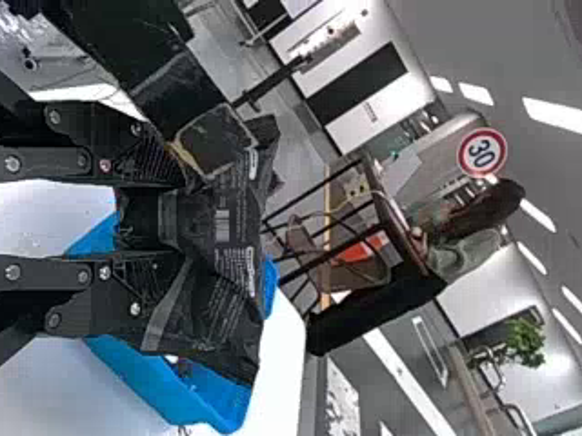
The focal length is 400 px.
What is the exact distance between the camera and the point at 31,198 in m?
0.413

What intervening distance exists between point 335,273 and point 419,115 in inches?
204.32

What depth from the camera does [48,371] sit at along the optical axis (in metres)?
0.339

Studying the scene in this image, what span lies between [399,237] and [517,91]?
3569 mm

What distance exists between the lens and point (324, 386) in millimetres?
2488

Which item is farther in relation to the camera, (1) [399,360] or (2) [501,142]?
(1) [399,360]

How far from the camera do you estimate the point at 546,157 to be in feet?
14.571

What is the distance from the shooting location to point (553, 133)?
13.150 feet

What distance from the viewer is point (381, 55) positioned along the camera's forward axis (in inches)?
257.21

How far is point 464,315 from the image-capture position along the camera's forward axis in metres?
6.754

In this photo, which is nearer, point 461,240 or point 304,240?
point 461,240

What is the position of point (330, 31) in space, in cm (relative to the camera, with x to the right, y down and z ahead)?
(66.0, -313.1, 656.3)

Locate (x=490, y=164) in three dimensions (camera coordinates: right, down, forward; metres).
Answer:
(1.809, -0.488, 3.496)

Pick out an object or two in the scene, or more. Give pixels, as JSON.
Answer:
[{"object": "black package", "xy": [220, 246]}]

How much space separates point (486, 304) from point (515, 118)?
3.470m

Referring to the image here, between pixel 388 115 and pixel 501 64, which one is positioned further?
pixel 388 115

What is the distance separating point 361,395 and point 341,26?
5790mm

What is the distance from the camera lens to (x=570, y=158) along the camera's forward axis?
3.966 metres
